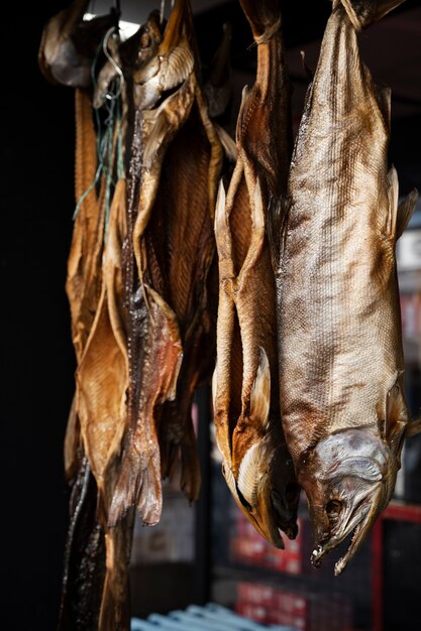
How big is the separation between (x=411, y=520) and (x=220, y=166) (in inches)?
97.1

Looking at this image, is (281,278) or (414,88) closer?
(281,278)

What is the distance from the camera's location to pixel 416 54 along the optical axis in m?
3.11

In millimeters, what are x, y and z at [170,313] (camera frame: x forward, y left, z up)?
(2105, 93, 3)

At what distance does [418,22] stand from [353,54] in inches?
51.4

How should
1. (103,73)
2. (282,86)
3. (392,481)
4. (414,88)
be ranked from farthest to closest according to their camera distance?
1. (414,88)
2. (103,73)
3. (282,86)
4. (392,481)

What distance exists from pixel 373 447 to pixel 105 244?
1085 mm

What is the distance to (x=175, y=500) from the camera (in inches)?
181

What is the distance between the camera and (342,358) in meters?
1.66

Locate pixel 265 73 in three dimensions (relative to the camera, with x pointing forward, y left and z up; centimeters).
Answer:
(188, -11, 50)

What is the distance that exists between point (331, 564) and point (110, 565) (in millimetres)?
2346

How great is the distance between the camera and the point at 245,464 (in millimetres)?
1728

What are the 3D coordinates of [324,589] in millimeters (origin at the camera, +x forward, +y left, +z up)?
(4445, -553, -1329)

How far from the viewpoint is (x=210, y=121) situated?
84.9 inches

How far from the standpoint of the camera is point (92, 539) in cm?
243

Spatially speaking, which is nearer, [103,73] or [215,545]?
[103,73]

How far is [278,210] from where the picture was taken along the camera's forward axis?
1770 mm

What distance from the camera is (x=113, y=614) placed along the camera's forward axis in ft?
7.22

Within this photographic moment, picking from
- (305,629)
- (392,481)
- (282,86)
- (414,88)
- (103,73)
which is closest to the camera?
(392,481)

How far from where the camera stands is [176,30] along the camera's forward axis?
217 centimetres

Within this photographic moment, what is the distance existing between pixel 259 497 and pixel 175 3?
117cm

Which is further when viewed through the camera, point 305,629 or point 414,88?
point 305,629

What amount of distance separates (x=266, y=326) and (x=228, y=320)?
0.27ft
